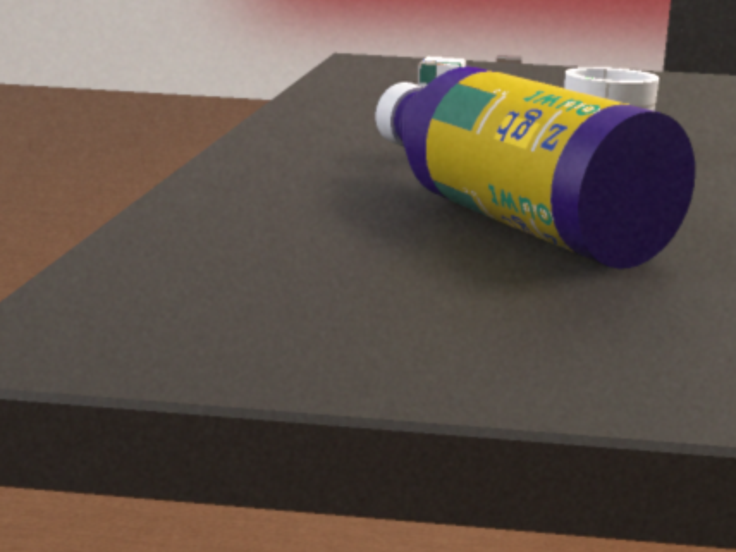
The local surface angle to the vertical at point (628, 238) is 0°.
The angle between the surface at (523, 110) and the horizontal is 39°.
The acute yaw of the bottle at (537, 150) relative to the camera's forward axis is 32°.
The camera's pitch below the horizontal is 19°.
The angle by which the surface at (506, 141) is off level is 67°.
